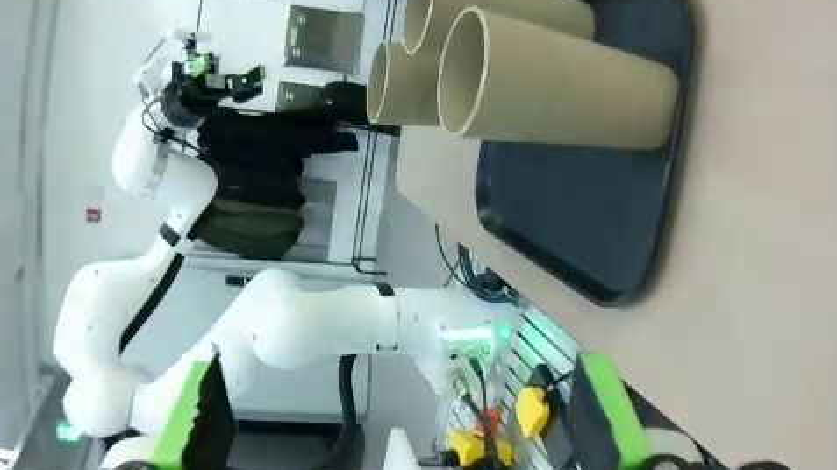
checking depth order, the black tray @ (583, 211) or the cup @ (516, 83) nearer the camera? the cup
